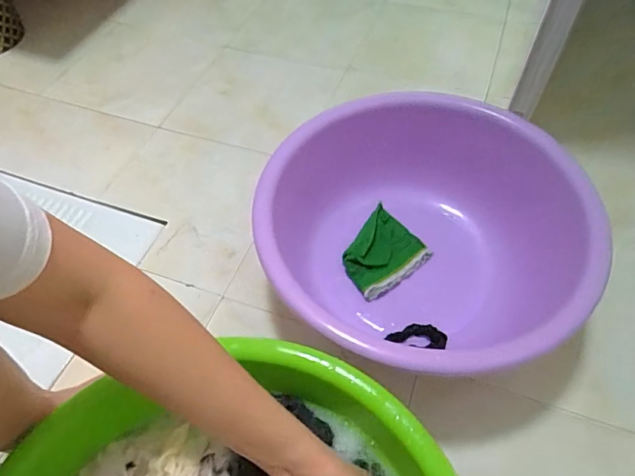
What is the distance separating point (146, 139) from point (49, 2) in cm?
61.8

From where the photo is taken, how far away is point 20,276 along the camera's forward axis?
10.72 inches

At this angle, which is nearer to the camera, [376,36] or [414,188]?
[414,188]

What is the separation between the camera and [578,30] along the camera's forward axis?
4.300 ft

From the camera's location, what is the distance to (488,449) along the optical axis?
550mm

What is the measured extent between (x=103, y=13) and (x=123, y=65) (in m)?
0.274

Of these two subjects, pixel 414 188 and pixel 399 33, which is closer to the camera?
pixel 414 188

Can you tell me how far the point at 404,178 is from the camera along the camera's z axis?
0.741m

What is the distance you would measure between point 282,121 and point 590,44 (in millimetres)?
976

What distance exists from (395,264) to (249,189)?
291 mm

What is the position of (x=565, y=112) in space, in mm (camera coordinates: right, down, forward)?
(738, -373, 1358)

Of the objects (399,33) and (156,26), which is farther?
(156,26)

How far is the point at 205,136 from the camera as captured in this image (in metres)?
0.886

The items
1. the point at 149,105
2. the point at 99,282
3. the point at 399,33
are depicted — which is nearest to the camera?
the point at 99,282

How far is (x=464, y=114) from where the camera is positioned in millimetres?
670

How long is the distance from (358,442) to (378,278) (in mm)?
253

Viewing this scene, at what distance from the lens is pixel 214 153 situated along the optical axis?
0.866m

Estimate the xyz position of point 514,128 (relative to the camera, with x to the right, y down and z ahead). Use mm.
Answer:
(282, -156, 652)

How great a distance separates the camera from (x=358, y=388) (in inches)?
17.75

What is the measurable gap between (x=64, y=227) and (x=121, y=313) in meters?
0.072

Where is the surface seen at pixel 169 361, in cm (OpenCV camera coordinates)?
(-11.4, 9.5, 35.2)

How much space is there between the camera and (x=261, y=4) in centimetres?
119.8

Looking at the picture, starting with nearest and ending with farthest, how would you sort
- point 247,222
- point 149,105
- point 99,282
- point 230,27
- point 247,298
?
point 99,282, point 247,298, point 247,222, point 149,105, point 230,27
